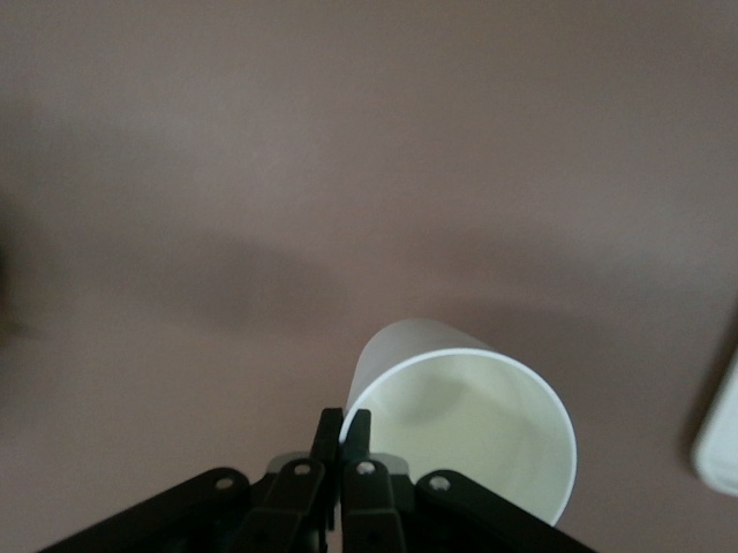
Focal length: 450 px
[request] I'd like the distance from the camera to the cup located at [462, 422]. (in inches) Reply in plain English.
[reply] The cup located at [462, 422] lies at roughly 8.7in from the camera.
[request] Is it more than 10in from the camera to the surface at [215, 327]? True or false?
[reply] true
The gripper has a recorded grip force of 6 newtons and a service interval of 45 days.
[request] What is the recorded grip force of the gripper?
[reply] The recorded grip force of the gripper is 6 newtons.
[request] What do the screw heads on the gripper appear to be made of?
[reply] Metal
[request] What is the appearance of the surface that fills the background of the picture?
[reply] Plain, smooth, brownish-grey
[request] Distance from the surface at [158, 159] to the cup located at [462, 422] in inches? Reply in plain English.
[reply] The distance of the cup located at [462, 422] from the surface at [158, 159] is about 11.1in.
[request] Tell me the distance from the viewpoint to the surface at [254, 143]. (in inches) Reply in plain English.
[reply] The surface at [254, 143] lies at roughly 12.8in from the camera.
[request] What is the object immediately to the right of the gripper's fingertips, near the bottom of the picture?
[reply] A white cup
